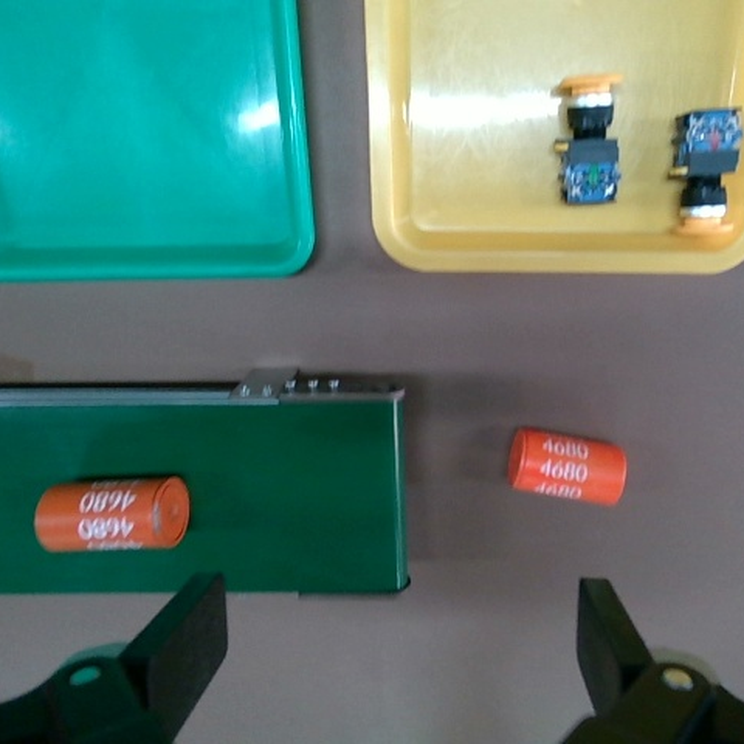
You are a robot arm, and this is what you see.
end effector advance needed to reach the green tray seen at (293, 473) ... 24.7 centimeters
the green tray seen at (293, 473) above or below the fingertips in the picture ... above
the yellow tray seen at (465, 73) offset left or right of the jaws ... right by 2.6 centimeters
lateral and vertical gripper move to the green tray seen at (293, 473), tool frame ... left by 9.3 centimeters, down by 3.7 centimeters
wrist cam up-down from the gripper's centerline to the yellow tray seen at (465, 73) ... up by 23.1 centimeters
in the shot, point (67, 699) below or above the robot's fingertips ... below
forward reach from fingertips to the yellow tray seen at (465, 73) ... 25.9 centimeters
